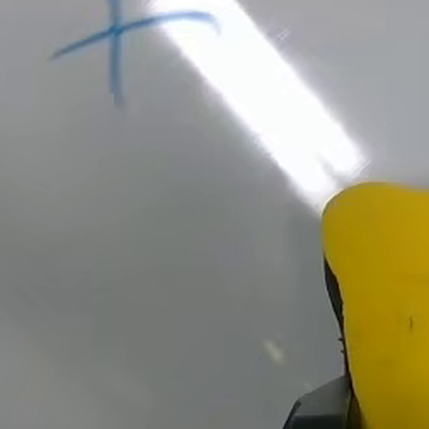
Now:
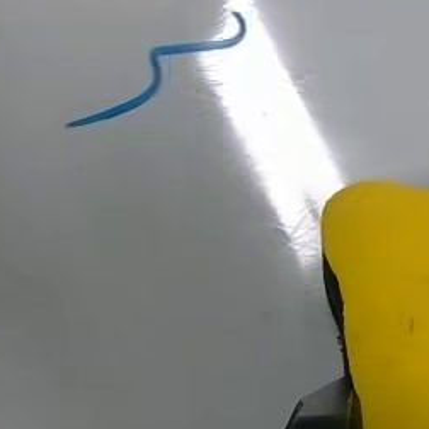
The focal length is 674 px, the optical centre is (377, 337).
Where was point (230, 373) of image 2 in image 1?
[99, 167]
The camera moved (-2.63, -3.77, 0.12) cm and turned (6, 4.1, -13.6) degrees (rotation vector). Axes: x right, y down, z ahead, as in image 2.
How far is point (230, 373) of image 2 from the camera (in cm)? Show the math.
Match in image 1: (99, 167)
Lens distortion: small
Without the rotation = (99, 167) rotated by (-6, -4.1, 13.6) degrees = (90, 170)
Disparity in y = 170 - 373 = -203 px
Pixels from centre = 170 - 337 = -167 px
Depth = (focal length * move down - pixels from centre * move ahead) / disparity = (674 * (-3.77) - (-167) * 0.12) / (-203) = (-2540.98 - (-20.04)) / (-203) = -2520.94 / (-203) = 12.4 cm
